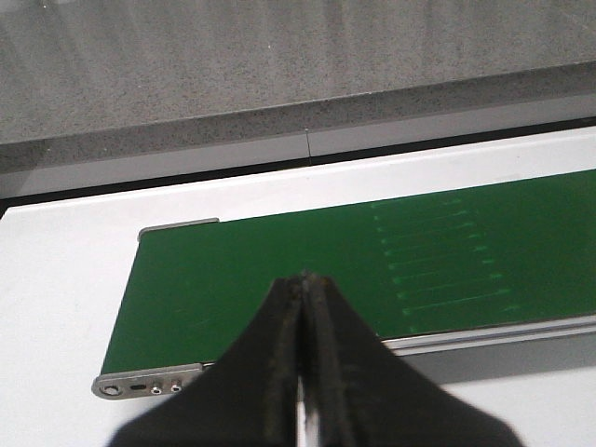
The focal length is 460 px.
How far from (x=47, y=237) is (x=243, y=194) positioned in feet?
0.794

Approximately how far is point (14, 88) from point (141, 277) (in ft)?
1.552

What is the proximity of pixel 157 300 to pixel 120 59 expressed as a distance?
0.493m

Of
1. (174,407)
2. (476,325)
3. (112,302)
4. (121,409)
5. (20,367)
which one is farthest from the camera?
(112,302)

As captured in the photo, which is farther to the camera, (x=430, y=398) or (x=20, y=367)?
(x=20, y=367)

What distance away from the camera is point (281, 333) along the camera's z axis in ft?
0.289

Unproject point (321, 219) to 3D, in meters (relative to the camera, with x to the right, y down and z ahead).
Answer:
(0.021, 0.015, 0.425)

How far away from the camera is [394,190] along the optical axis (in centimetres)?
54.8

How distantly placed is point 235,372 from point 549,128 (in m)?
0.640

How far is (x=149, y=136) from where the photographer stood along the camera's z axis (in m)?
0.561

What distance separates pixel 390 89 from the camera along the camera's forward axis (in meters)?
0.540

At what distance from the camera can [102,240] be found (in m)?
0.544

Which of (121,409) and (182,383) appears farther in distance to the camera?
(121,409)

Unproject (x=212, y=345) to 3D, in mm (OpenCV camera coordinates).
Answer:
(-63, 104, 336)

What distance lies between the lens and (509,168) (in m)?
0.551

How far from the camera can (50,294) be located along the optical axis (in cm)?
48.7

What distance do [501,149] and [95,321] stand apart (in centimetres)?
51.0

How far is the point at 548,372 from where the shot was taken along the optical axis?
35.7cm

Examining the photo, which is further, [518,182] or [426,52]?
[426,52]

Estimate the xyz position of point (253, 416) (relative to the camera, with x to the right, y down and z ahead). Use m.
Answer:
(-0.006, 0.028, 0.060)

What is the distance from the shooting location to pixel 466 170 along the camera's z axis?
55.9 centimetres

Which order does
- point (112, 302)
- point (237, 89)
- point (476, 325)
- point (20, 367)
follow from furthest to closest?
point (237, 89), point (112, 302), point (20, 367), point (476, 325)

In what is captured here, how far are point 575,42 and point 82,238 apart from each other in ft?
2.133
